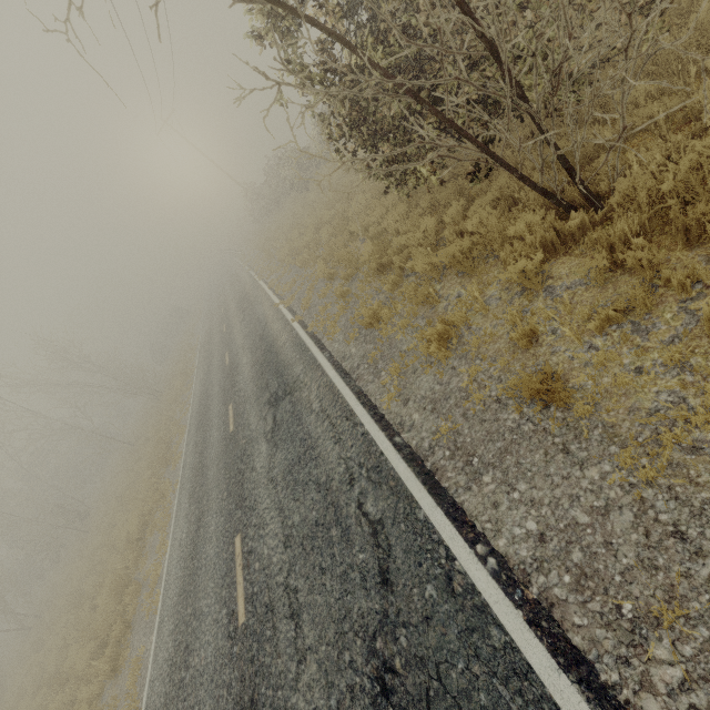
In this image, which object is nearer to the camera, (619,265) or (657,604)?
(657,604)

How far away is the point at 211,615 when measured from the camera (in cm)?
643

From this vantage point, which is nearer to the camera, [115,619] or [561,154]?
[561,154]

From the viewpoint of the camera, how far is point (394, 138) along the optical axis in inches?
263

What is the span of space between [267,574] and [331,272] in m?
8.26

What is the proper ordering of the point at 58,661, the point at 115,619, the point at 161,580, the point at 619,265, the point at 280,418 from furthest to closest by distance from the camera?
the point at 58,661, the point at 115,619, the point at 161,580, the point at 280,418, the point at 619,265

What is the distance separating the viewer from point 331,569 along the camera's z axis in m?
4.73

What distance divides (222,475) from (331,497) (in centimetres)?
519

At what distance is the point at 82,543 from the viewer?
22.6 metres

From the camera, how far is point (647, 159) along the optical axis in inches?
165

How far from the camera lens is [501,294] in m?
5.19

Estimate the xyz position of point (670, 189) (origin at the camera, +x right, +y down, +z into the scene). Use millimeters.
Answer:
(3200, -1682, 3600)

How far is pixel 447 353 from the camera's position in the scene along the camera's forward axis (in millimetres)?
5363

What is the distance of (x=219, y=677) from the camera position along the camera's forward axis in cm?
536

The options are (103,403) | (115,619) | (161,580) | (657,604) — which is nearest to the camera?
(657,604)

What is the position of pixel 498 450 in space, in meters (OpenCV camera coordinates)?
(1.62, 1.08, 3.99)

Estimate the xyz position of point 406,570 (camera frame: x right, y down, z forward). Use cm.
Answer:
(57, 237, 390)

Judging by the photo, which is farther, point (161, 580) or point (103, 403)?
point (103, 403)

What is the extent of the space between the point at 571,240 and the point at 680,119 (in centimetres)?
200

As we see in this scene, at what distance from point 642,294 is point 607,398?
1041 mm

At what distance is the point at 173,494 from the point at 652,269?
15.1 meters

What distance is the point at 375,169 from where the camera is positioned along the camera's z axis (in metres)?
5.07
